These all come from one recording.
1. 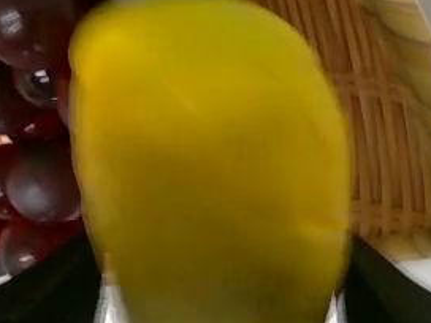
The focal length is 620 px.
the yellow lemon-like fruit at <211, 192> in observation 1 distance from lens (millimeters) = 113
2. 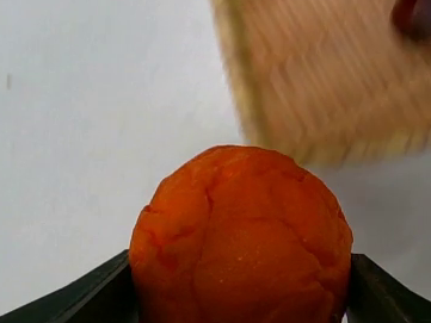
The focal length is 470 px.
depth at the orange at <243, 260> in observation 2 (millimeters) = 104
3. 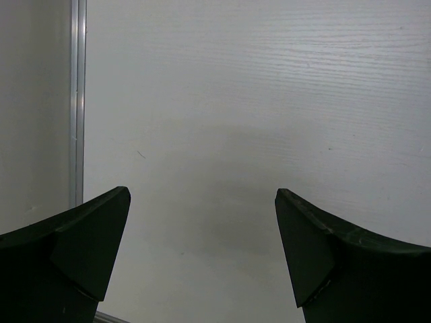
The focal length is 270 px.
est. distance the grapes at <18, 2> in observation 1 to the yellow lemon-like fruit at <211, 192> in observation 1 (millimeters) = 52
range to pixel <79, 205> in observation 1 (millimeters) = 158
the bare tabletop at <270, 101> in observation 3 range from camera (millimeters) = 280
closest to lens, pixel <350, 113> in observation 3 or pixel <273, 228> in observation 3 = pixel <350, 113> in observation 3
